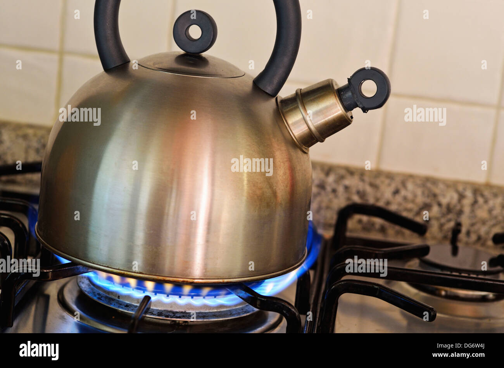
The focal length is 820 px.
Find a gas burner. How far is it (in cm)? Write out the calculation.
Location: (161, 322)
Edges: (59, 302), (282, 327)
Span in the image = √((282 − 59)² + (327 − 302)²) = 224 px
True span ≈ 17.5 cm
Depth = focal length × true span / span in the image = 820 × 17.5 / 224 = 64.1 cm
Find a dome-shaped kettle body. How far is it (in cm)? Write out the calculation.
Location: (175, 177)
Edges: (44, 159), (308, 197)
Span in the image = √((308 − 44)² + (197 − 159)²) = 267 px
True span ≈ 19.4 cm
Depth = focal length × true span / span in the image = 820 × 19.4 / 267 = 59.6 cm
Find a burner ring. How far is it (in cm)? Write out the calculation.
Location: (164, 303)
Edges: (81, 290), (255, 311)
Span in the image = √((255 − 81)² + (311 − 290)²) = 175 px
True span ≈ 13.7 cm
Depth = focal length × true span / span in the image = 820 × 13.7 / 175 = 64.2 cm
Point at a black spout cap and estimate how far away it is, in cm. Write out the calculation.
Location: (357, 94)
Edges: (341, 100), (388, 80)
Span in the image = √((388 − 341)² + (100 − 80)²) = 51 px
True span ≈ 3.9 cm
Depth = focal length × true span / span in the image = 820 × 3.9 / 51 = 62.7 cm
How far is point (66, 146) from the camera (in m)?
0.613
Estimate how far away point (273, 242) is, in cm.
61.3
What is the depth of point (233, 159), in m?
0.593
